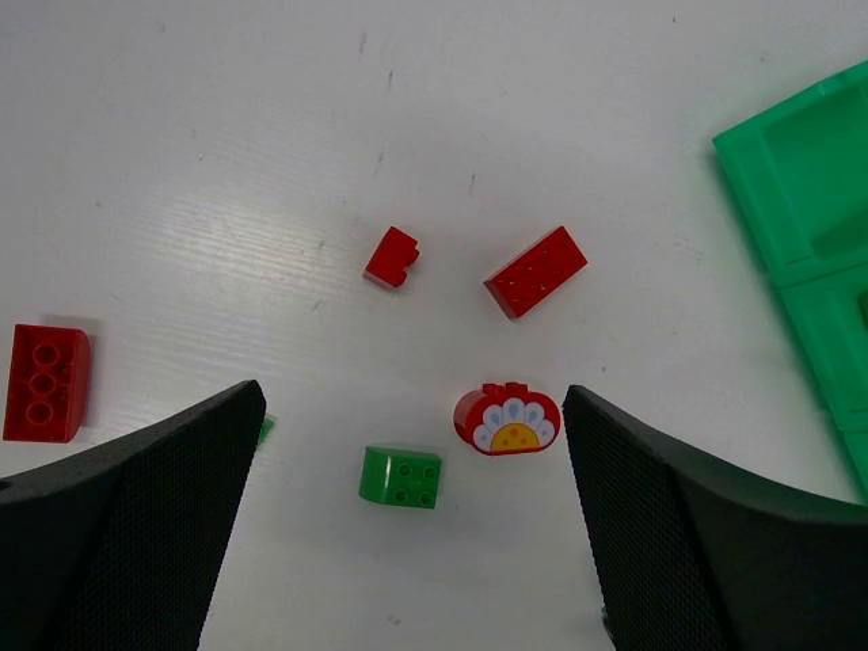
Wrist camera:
Q1. Regarding the picture, is the red lego at (49, 372) down or up from the small green brick at (399, 478)?
A1. up

Q2. Which way across the photo must the small green brick at (399, 478) be dragged so that it reaches the red lego at (49, 372)? Answer right or left.
A2. left

